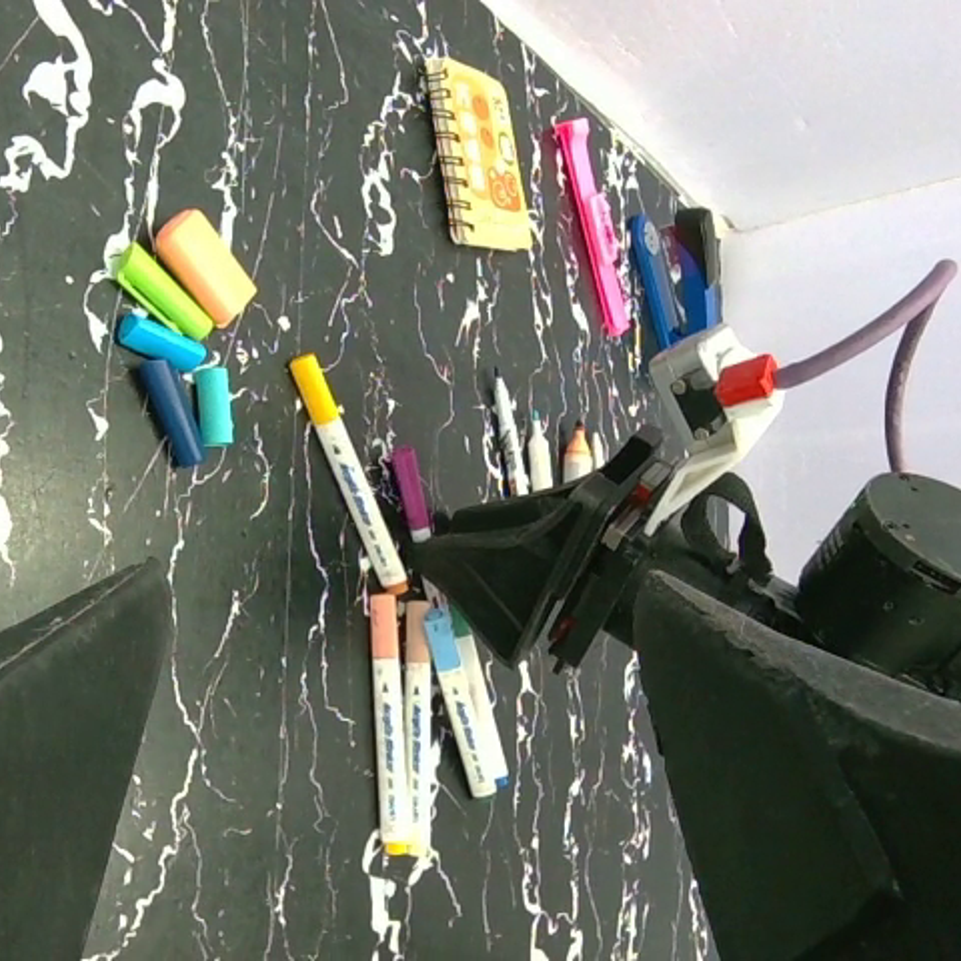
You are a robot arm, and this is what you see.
hand lateral shift for the orange notepad at pixel (x=467, y=101): 3.5 cm to the right
fingertip plane to the purple pen cap at pixel (x=405, y=455): 17.9 cm
approach-axis distance from the jaw tips to the orange notepad at pixel (x=467, y=101): 38.2 cm
